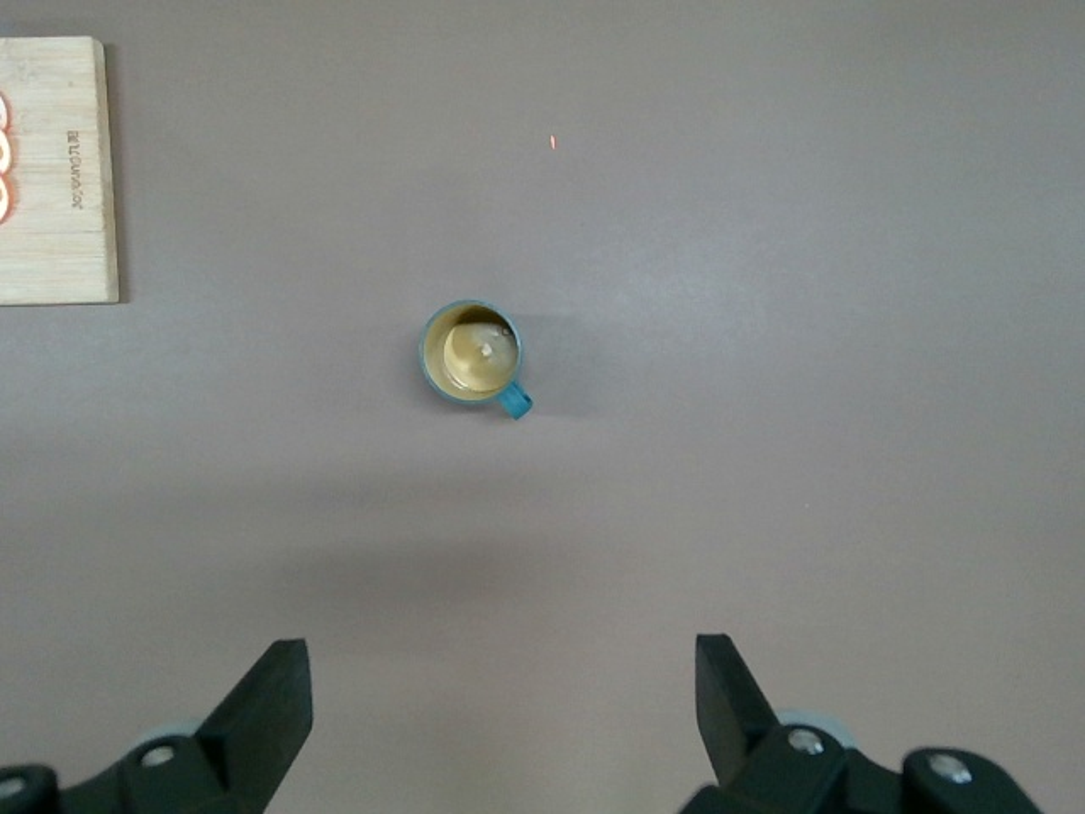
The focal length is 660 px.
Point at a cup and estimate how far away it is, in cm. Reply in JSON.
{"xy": [468, 346], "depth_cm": 62.2}
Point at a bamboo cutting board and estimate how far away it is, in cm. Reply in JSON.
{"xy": [58, 241], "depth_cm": 61.3}
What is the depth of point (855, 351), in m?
0.614
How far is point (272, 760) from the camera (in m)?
0.129
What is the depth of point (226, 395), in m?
0.633
